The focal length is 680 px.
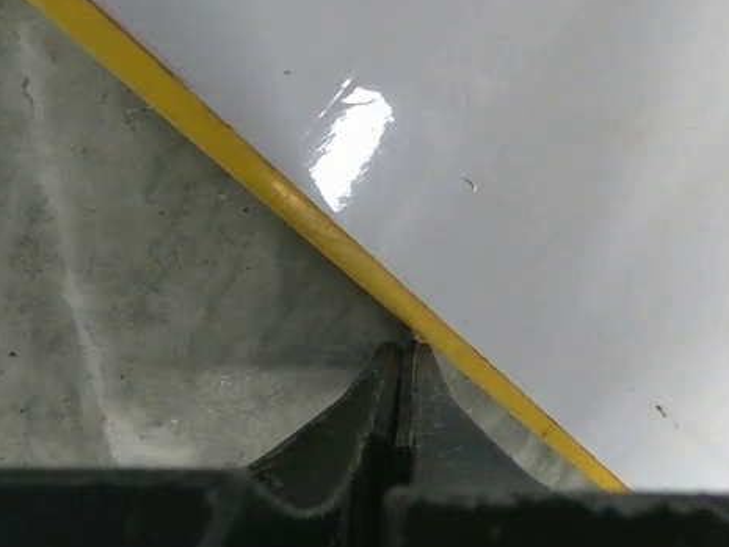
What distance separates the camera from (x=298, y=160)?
0.122 m

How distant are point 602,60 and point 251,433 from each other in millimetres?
107

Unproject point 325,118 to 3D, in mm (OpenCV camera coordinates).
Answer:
(-7, -27, 120)

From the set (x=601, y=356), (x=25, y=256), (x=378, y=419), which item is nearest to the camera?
(x=378, y=419)

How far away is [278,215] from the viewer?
12.7 cm

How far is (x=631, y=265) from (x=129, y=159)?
0.372ft

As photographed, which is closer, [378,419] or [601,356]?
[378,419]

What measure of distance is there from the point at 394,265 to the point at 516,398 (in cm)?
5.4

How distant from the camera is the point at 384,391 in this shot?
0.110 meters

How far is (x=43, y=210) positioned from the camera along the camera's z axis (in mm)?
115

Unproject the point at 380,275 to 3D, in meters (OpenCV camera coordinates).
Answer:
(0.004, 0.000, 0.138)

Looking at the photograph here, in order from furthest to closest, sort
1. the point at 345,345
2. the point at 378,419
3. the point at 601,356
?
1. the point at 601,356
2. the point at 345,345
3. the point at 378,419

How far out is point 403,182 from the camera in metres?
0.131

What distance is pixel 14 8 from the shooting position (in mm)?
100

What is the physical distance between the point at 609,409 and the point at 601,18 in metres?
0.106

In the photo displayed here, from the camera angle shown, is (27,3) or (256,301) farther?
(256,301)

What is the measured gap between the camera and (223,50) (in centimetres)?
11.0

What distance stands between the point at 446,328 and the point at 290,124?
0.190 ft

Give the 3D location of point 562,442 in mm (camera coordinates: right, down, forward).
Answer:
(55, 47, 182)

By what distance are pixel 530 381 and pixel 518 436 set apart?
2.1cm

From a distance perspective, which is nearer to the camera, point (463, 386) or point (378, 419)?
point (378, 419)

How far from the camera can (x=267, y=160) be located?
0.120 m

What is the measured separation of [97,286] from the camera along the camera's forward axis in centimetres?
12.4
